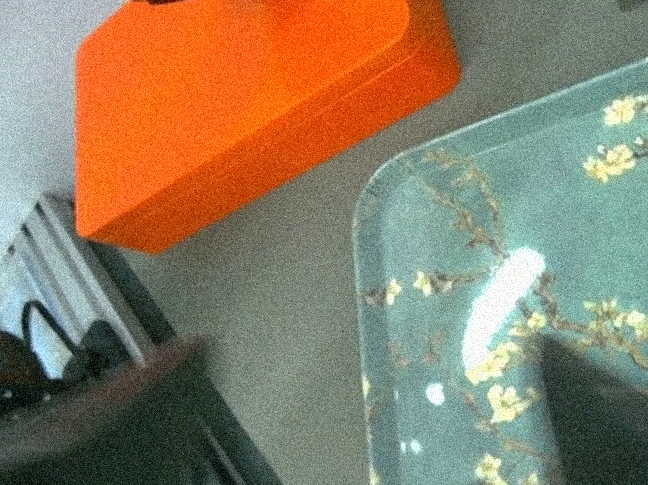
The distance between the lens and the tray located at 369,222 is 38.9 cm.
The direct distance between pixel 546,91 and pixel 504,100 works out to 2.6 cm.
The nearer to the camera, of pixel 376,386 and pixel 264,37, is pixel 376,386.
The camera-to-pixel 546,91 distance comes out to 34.3 cm.
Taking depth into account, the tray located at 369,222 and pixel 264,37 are 14.5 cm apart.
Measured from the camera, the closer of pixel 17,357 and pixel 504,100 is pixel 504,100.
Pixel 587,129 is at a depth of 31.8 cm.
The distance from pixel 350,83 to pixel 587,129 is 14.2 cm.
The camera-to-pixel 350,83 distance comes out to 36.8 cm.
